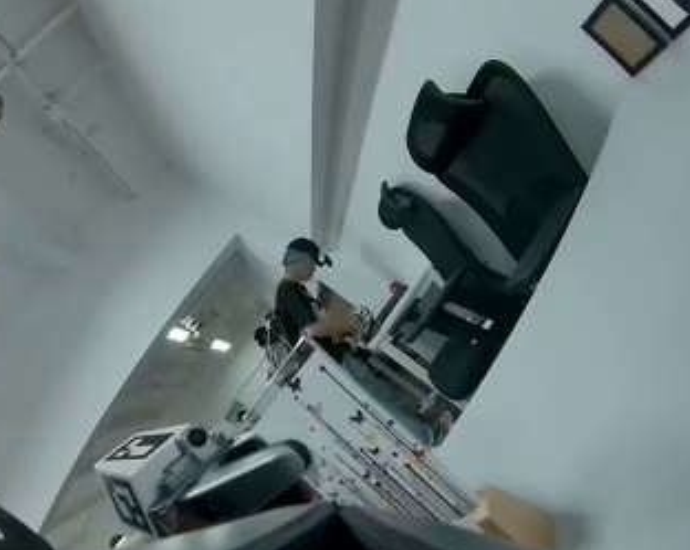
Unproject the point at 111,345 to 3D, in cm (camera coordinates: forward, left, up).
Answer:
(211.1, 169.7, -44.8)

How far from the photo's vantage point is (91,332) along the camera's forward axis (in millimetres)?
2116

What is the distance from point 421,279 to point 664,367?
143.3cm

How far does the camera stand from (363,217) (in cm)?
169.6

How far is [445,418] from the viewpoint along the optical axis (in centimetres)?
174.8

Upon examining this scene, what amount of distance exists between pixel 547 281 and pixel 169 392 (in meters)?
3.870

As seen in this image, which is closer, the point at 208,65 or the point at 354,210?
the point at 208,65

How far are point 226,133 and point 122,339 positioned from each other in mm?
1617

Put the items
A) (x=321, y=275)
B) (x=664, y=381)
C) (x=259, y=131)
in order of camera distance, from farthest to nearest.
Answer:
1. (x=321, y=275)
2. (x=259, y=131)
3. (x=664, y=381)

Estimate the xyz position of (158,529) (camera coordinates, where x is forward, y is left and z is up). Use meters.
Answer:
(0.178, 0.139, -0.176)

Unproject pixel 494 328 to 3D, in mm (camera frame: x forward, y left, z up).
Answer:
(1044, -498, -165)

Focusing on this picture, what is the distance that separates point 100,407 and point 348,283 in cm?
205.8

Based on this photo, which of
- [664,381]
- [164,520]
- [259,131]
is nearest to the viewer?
[664,381]

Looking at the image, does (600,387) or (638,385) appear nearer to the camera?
(638,385)

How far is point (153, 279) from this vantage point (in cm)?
228.2

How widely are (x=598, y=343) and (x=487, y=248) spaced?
43.85 inches

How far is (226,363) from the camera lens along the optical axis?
11.377 feet

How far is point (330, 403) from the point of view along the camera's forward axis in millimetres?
171

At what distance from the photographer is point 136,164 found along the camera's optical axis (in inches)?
88.50

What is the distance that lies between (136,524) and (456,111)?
35.50 inches

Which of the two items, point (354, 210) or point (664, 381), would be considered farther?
point (354, 210)

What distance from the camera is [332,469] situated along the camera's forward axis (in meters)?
0.175

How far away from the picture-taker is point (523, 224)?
879 mm
